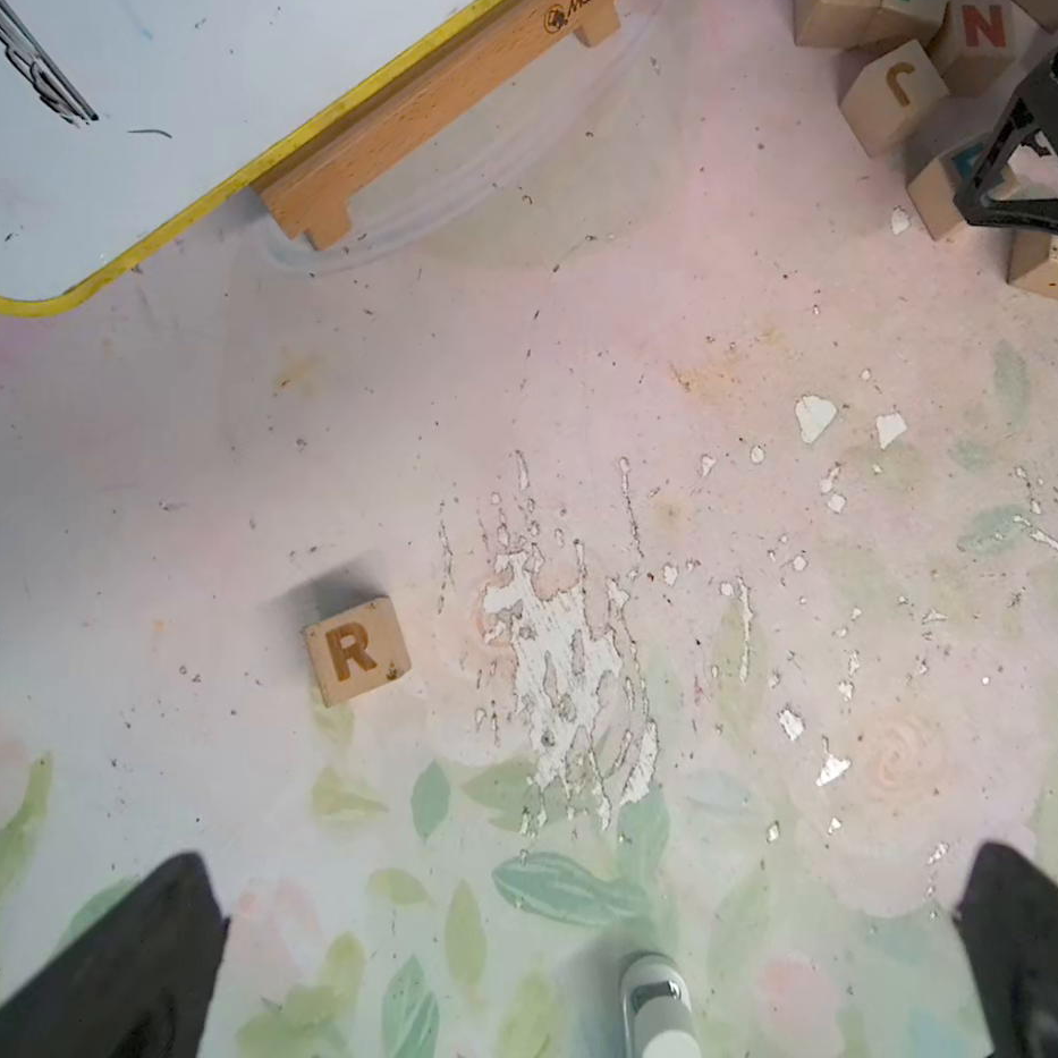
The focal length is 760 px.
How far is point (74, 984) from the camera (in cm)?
7.1
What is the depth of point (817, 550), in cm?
33.5
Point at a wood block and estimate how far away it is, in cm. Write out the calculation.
Position in the image: (358, 649)
Edge pixels: (313, 668), (402, 634)
Span in pixels = sqrt((402 - 313)**2 + (668 - 634)**2) = 95 px
Real span ~ 3.5 cm
Depth = focal length * real span / span in pixels = 760 * 3.5 / 95 = 28.0 cm
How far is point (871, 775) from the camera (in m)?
0.323
